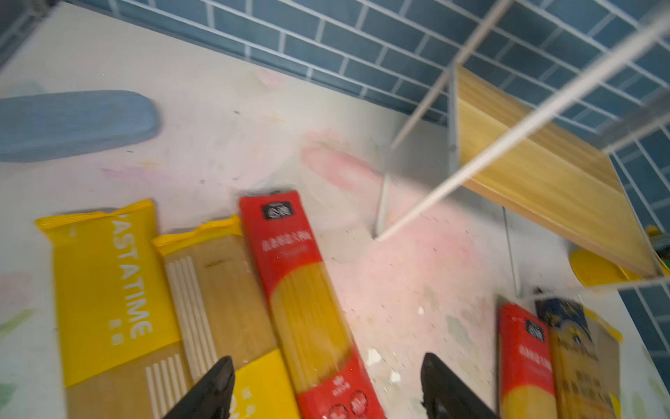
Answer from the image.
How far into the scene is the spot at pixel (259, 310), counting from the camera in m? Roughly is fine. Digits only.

0.26

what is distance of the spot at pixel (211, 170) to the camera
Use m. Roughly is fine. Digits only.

0.33

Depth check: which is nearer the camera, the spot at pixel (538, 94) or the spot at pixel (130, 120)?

spot at pixel (130, 120)

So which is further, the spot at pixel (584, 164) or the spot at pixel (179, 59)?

spot at pixel (179, 59)

